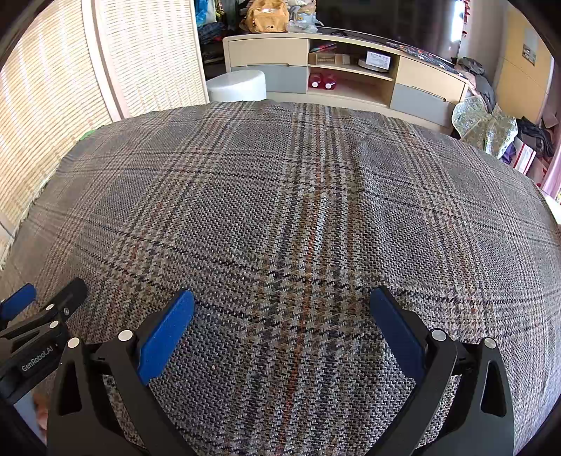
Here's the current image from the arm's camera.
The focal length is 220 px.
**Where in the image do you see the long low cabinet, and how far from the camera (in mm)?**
[350, 77], 1134 mm

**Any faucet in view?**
No.

